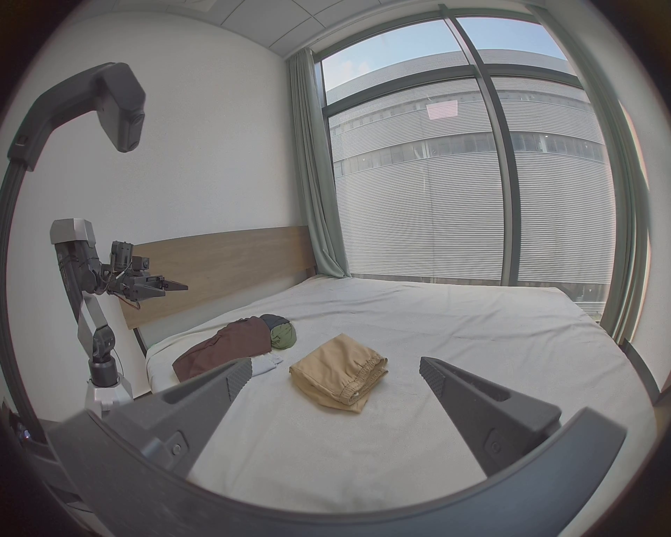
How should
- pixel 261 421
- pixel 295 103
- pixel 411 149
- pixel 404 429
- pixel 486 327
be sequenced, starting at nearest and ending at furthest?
pixel 404 429
pixel 261 421
pixel 486 327
pixel 411 149
pixel 295 103

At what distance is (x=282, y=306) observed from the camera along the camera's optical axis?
1031 mm

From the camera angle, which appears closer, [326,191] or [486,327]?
[486,327]

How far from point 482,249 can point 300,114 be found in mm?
1916

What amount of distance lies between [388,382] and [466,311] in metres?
0.58

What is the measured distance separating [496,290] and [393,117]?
4.905ft

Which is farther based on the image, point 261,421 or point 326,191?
point 326,191

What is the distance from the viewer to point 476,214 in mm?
1053

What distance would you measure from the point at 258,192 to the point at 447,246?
57.98 inches

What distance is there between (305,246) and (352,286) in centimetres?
60.6

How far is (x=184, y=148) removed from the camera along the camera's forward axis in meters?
0.76

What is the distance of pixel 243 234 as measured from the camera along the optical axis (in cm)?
113.3

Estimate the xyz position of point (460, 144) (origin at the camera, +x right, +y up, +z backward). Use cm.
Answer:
(91.6, 90.4, -99.0)

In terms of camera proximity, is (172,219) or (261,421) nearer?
(261,421)

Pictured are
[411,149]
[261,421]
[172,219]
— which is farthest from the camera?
[411,149]

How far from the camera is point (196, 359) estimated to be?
49.3 cm

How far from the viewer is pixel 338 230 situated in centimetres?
151.4

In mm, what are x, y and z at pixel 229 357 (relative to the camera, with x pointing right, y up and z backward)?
(-364, -304, -535)

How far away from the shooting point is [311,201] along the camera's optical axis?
4.973ft

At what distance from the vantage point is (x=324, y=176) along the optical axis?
1.43 m

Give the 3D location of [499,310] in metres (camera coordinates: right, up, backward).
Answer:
(0.788, -0.198, -0.665)

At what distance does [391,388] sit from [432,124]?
1.66 meters

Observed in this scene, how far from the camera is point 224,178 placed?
1.02 m
